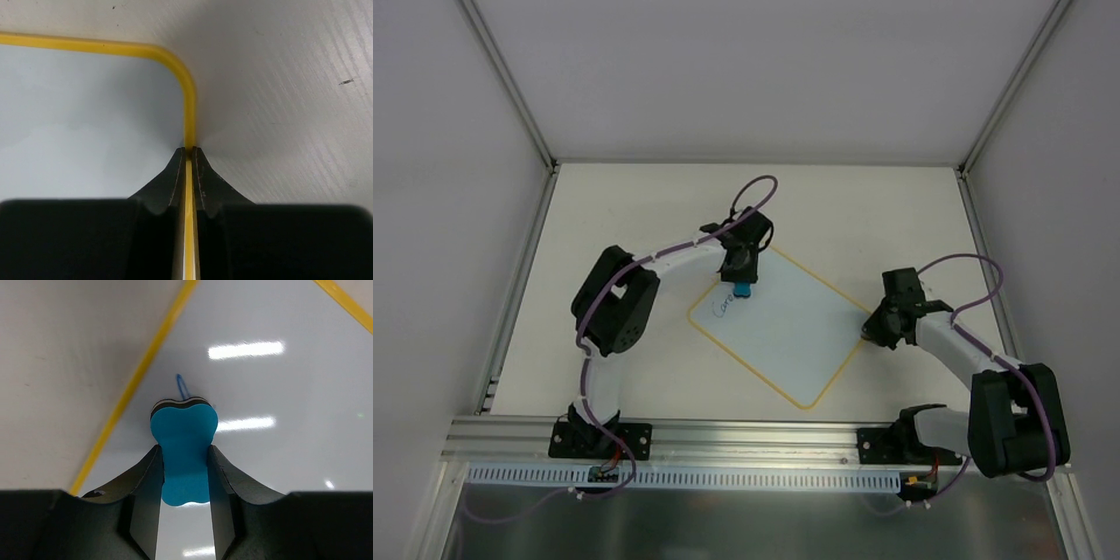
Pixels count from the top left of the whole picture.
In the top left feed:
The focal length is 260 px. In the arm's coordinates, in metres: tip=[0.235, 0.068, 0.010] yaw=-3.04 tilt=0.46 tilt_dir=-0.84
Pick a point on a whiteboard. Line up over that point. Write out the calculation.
Whiteboard: pixel (65, 114)
Where the gripper would land: (188, 151)
Offset right in the picture ≈ -0.083 m
Offset up in the picture ≈ 0.012 m
Picture right, in the arm's axes = (cos(yaw), sin(yaw)) = (cos(-3.04), sin(-3.04)) = (-0.995, -0.101)
Picture up, in the arm's axes = (-sin(yaw), cos(yaw)) = (0.101, -0.995)
Move = offset right × picture right + offset up × picture up = -0.083 × (-0.995, -0.101) + 0.012 × (0.101, -0.995) = (0.084, -0.004) m
Target = tip + move = (0.235, 0.068) + (0.084, -0.004) = (0.319, 0.064) m
Distance to move = √(0.084² + (-0.004)²) = 0.084 m
Already lined up (within 0.02 m)? 0.084 ≥ 0.02, so no
